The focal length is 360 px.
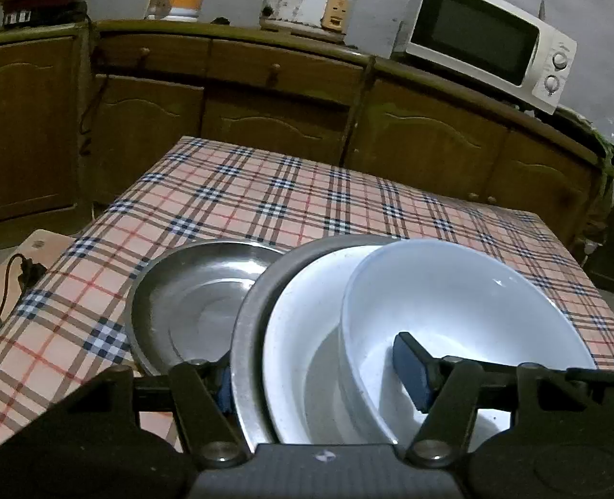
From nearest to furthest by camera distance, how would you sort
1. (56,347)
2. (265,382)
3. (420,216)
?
(265,382) < (56,347) < (420,216)

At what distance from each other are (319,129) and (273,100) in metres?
0.134

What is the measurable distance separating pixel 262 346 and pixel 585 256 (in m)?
1.130

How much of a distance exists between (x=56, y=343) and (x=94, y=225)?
0.190 m

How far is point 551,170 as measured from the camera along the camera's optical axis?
2.580ft

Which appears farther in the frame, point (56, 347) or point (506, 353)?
point (56, 347)

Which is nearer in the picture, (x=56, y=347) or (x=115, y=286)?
(x=56, y=347)

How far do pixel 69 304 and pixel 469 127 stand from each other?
2.831 feet

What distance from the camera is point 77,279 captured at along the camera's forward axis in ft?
1.007

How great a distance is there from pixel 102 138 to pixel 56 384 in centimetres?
89.7

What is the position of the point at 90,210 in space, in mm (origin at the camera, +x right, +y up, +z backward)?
(-716, 133, -1029)

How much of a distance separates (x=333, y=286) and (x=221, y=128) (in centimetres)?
82.1

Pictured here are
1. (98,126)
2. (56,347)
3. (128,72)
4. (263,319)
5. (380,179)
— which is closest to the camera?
(263,319)

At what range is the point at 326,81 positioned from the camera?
0.756 metres

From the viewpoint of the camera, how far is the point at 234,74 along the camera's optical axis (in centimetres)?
76.7

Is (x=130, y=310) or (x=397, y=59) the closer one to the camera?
(x=130, y=310)

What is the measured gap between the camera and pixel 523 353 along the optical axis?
0.152m

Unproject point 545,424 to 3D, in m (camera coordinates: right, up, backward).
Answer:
(0.049, -0.036, -0.056)

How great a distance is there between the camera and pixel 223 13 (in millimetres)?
1089

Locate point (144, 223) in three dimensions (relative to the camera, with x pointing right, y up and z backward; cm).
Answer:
(-20.3, 3.3, -41.6)

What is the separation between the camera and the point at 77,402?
0.069 m

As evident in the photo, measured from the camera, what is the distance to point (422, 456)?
56 mm

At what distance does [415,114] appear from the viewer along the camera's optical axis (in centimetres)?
78.1
